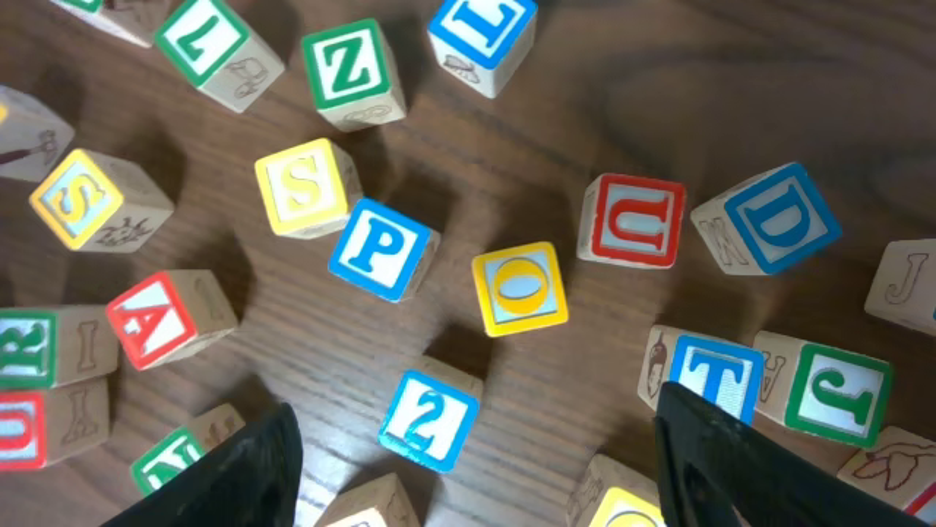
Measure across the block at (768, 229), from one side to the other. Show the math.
True size ≈ 3.2 cm
Edge pixels: (742, 183), (789, 265)
Size in the image = √((789 − 742)² + (265 − 183)²) = 95 px
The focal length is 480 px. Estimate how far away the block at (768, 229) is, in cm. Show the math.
Depth = focal length × true size / size in the image = 480 × 3.2 / 95 = 16.2 cm
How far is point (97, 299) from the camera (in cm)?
21.4
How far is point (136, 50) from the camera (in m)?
0.215
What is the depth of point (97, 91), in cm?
21.6
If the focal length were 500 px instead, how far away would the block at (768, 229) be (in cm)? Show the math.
Depth = focal length × true size / size in the image = 500 × 3.2 / 95 = 16.8 cm
